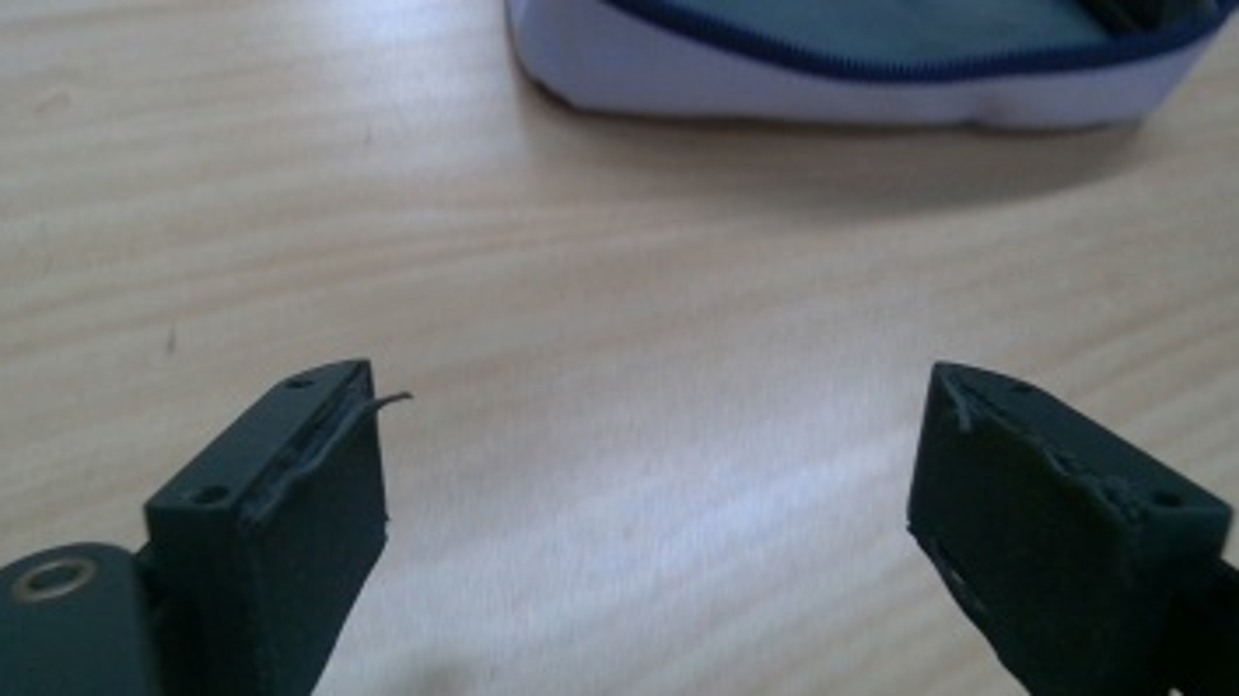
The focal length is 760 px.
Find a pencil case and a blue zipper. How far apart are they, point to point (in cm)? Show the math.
Pencil case: pixel (708, 61), depth ~ 19.6 cm
Blue zipper: pixel (831, 61), depth ~ 20.2 cm
Gap in the image plane ~ 3.4 cm
Depth gap = 20.2 - 19.6 = 0.6 cm
Straight-line distance = sqrt(gap in the image plane**2 + depth gap**2) = sqrt(3.4**2 + 0.6**2) = 3.5 cm
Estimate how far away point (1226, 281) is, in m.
0.224
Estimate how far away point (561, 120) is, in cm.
22.2
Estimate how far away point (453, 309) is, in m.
0.184
